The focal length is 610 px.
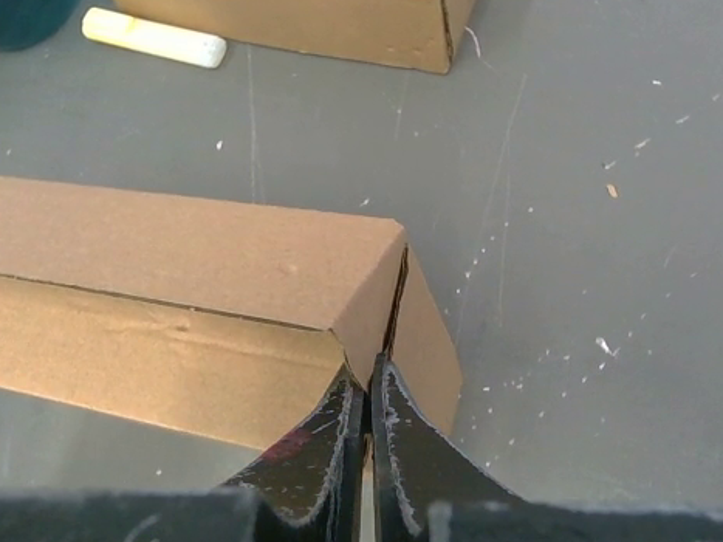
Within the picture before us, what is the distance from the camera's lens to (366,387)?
13.1 centimetres

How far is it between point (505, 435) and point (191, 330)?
0.198 metres

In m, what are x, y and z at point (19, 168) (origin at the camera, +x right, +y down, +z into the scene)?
(-0.247, -0.074, 0.447)

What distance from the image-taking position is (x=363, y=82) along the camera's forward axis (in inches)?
15.86

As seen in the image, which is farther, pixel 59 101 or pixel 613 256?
pixel 59 101

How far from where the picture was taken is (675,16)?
1.203 feet

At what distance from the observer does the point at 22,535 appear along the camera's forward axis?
32 mm

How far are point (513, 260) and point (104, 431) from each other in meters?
0.260

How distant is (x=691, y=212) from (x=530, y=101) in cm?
11.5

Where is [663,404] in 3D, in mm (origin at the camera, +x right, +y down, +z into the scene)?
(153, 68, 297)

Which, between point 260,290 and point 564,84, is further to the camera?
point 564,84

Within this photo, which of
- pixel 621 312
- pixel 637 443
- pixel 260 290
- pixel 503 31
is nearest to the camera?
pixel 260 290

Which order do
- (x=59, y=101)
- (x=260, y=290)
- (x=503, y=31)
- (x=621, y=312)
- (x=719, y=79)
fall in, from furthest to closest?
(x=59, y=101) → (x=503, y=31) → (x=719, y=79) → (x=621, y=312) → (x=260, y=290)

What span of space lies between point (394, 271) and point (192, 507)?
5.24 inches

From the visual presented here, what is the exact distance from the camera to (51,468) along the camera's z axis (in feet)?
1.192

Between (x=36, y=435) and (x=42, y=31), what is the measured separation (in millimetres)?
307

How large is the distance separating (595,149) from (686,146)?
1.96 inches

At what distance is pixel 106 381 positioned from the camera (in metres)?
0.177

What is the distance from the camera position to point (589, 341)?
12.42 inches

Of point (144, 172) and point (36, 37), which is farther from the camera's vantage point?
point (36, 37)

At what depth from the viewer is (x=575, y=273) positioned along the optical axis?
1.079 feet

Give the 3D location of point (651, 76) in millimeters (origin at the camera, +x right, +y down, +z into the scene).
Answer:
(173, -116, 357)

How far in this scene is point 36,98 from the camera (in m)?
0.466
